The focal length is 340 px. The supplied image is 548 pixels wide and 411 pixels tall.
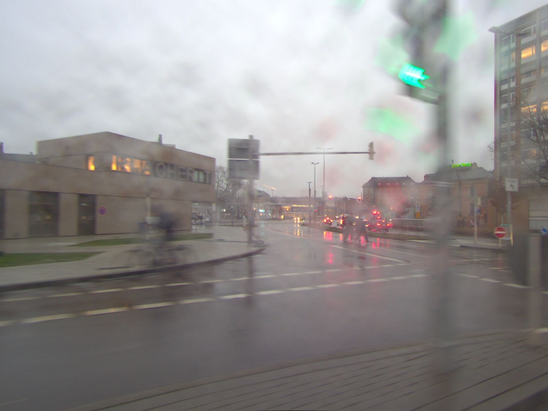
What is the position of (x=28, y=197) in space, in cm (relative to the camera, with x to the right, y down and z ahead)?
(-1539, -50, 2235)

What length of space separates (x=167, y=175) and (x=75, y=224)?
29.8 feet

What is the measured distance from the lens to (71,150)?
28226 mm

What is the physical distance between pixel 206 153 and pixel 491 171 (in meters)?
26.7

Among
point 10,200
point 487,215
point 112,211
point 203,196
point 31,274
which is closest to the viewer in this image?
point 31,274

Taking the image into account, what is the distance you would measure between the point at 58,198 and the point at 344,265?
19541 mm

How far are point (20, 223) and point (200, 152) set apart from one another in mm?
17216

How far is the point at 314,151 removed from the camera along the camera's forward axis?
69.1 ft

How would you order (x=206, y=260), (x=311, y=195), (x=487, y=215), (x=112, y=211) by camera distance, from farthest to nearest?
1. (x=311, y=195)
2. (x=112, y=211)
3. (x=487, y=215)
4. (x=206, y=260)

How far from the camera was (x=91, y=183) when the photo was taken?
1008 inches

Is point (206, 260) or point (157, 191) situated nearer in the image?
point (206, 260)

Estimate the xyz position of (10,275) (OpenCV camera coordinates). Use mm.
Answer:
(-6075, 1569, 8225)

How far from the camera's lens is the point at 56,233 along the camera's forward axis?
76.6 feet

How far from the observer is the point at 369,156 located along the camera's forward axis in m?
22.0

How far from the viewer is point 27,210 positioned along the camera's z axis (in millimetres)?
22243

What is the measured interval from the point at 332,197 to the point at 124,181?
177ft

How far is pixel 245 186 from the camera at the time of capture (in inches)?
805

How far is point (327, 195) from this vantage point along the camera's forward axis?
75.5 meters

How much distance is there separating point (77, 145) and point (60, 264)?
68.0 ft

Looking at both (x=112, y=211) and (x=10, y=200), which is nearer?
(x=10, y=200)

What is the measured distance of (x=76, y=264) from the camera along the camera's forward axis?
10.2m

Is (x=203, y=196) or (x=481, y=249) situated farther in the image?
(x=203, y=196)

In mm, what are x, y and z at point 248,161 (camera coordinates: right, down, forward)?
(-1455, -2499, 20198)
